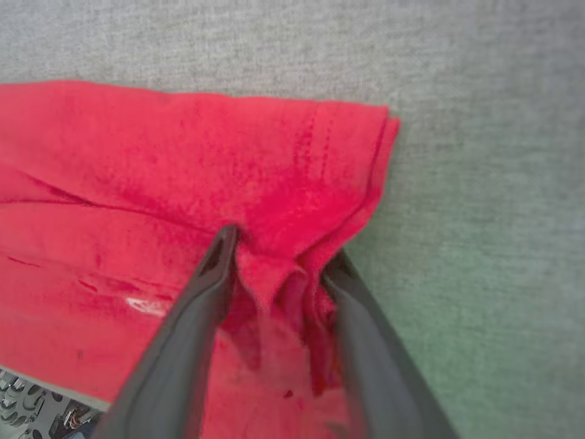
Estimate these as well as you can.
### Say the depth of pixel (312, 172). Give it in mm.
87 mm

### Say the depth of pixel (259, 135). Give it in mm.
89 mm

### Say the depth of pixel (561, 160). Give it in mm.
75 mm

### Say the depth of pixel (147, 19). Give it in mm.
94 mm

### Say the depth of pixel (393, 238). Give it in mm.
89 mm

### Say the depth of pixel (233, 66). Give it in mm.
90 mm

